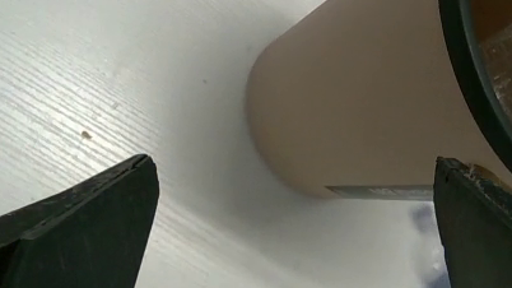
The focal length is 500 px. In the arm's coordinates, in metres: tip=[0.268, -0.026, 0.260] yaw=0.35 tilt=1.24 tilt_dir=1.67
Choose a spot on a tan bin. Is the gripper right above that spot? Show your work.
Tan bin: pixel (497, 46)
Going straight down, the gripper lands at: (95, 213)
Error right in the image ≈ 0.197 m
Error up in the image ≈ 0.108 m
Image right, in the arm's axes = (cos(yaw), sin(yaw)) = (cos(0.35), sin(0.35)) = (0.939, 0.343)
Image up, in the arm's axes = (-sin(yaw), cos(yaw)) = (-0.343, 0.939)
Move = error right * image right + error up * image up = 0.197 * (0.939, 0.343) + 0.108 * (-0.343, 0.939) = (0.148, 0.169) m
Target = tip + move = (0.268, -0.026) + (0.148, 0.169) = (0.416, 0.143) m
Length of the move = sqrt(0.148^2 + 0.169^2) = 0.225 m
Lined up (within 0.02 m)? 0.225 >= 0.02, so no
